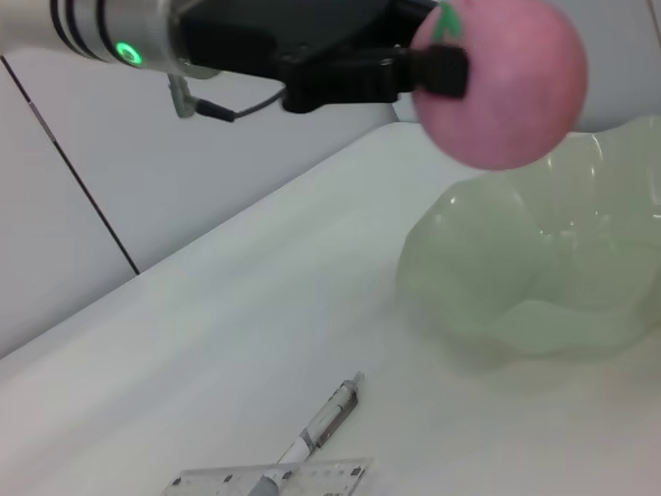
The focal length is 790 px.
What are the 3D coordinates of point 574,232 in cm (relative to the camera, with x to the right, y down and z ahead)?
(16.2, -1.0, 52.6)

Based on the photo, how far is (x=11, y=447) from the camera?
0.625 m

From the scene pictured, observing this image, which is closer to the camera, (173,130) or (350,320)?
(350,320)

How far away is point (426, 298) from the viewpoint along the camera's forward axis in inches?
17.40

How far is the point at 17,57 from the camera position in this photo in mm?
781

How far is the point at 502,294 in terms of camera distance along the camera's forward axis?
50.0 cm

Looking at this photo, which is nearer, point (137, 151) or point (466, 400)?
point (466, 400)

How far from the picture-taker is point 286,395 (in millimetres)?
517

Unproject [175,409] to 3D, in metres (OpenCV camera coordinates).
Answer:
(-0.112, 0.116, 0.565)

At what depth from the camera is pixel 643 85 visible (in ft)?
2.019

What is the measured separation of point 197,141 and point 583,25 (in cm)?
43.0

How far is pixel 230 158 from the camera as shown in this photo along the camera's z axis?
0.900 m

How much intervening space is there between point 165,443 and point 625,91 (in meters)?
0.441

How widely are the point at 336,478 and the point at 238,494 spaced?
0.067 m

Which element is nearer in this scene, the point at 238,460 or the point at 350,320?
the point at 238,460

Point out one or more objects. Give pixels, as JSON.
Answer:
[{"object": "pale green plate", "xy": [525, 297]}]

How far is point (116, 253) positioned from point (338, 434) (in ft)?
1.602

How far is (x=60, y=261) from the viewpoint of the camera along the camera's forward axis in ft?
2.742
